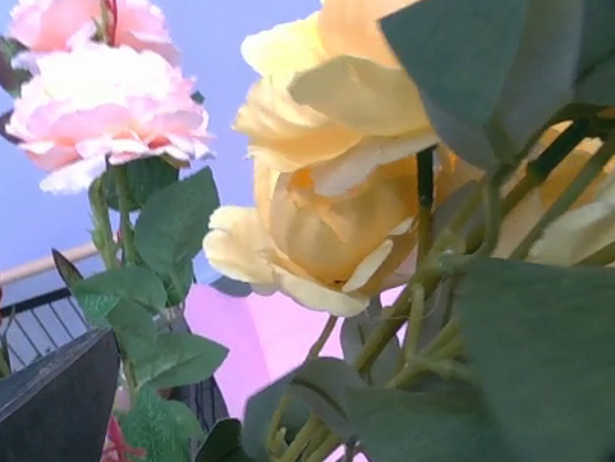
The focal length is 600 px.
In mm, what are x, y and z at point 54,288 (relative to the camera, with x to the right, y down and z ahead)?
(-346, 79, 786)

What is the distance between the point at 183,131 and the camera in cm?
21.8

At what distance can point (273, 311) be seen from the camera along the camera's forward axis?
86.2 centimetres

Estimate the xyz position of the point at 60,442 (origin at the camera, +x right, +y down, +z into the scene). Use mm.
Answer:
(-47, 40, 108)

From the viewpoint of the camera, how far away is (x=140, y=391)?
253mm

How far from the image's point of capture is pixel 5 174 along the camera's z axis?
732 mm

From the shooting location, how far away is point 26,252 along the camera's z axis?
0.78 m

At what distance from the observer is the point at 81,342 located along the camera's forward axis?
5.01 inches

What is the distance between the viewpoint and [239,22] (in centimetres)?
87.9

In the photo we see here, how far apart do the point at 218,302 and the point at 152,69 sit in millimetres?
715

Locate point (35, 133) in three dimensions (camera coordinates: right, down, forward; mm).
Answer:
(-102, -36, 218)

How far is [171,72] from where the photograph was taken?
217mm

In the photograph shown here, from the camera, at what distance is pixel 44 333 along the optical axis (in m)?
0.80
